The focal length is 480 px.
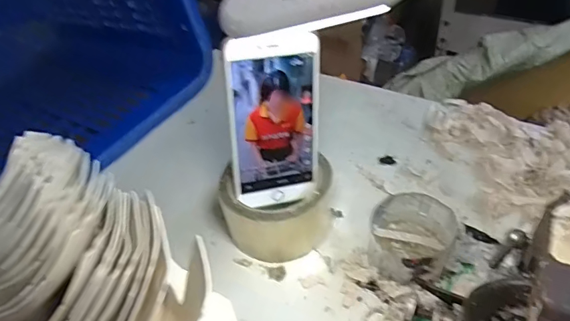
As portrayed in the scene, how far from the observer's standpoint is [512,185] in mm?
461

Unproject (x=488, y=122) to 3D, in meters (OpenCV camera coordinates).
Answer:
(0.223, -0.042, 0.524)

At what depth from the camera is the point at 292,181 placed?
1.426ft

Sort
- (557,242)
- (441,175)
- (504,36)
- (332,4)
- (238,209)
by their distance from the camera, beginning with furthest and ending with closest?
(504,36) → (441,175) → (238,209) → (557,242) → (332,4)

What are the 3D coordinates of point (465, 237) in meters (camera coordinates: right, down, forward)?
(0.166, 0.071, 0.438)

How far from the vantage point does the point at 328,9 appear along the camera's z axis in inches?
7.10

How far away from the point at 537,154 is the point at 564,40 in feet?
1.630

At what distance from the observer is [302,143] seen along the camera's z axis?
1.376 ft

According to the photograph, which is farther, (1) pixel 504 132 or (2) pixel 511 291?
(1) pixel 504 132

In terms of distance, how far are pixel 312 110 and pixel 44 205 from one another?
219 millimetres

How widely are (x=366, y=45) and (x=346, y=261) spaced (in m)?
1.357

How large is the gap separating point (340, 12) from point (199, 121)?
441 millimetres

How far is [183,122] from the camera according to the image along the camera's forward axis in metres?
0.596

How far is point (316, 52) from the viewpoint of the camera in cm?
38.3

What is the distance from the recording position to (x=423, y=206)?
1.394 feet

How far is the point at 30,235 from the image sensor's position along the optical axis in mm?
276

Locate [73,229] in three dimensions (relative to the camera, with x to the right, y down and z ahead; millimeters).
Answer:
(-119, 39, 268)

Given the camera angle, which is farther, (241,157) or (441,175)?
(441,175)

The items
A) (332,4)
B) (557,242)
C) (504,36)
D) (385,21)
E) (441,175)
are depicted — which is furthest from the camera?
(385,21)

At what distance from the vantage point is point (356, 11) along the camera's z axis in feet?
0.588

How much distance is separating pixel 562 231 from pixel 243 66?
24.4 cm

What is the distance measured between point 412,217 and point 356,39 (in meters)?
1.243

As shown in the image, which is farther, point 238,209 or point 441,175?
point 441,175
